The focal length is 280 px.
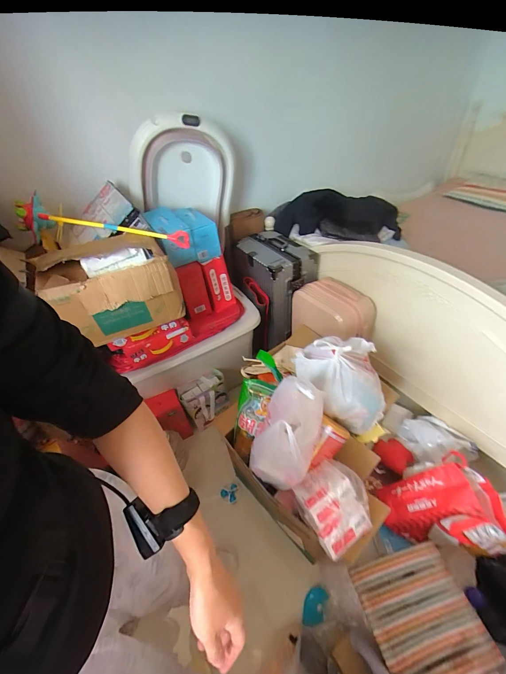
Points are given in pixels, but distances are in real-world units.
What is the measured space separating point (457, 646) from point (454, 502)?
31.5 cm

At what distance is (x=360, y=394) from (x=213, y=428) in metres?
0.74

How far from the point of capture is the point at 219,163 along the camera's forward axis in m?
1.13

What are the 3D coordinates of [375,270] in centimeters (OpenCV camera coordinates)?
(50.5, -27.5, 114.8)

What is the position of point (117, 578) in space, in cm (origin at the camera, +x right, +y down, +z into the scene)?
(-18.0, 32.1, 37.0)

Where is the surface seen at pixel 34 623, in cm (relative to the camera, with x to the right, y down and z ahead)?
(-18.5, 24.3, 23.6)

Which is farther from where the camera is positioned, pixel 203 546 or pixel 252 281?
pixel 252 281

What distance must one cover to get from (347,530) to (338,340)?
54.1cm

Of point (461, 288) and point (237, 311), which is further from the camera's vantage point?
point (237, 311)

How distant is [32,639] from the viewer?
0.773ft

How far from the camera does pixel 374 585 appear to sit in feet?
2.37

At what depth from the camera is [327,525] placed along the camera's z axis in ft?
2.26

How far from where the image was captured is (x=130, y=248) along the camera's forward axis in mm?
875

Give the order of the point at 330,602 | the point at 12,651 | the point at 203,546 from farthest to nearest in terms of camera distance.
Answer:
the point at 330,602
the point at 203,546
the point at 12,651

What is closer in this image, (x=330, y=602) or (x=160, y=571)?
(x=160, y=571)

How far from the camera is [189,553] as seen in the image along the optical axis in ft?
1.11

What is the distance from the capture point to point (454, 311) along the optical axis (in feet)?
3.15

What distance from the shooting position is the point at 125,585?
394 millimetres

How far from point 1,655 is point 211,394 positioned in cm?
100.6

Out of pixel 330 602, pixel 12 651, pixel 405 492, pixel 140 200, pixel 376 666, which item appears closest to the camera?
pixel 12 651

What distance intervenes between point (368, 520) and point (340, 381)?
1.212ft

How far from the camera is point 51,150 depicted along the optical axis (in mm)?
1070

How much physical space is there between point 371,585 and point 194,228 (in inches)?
49.66
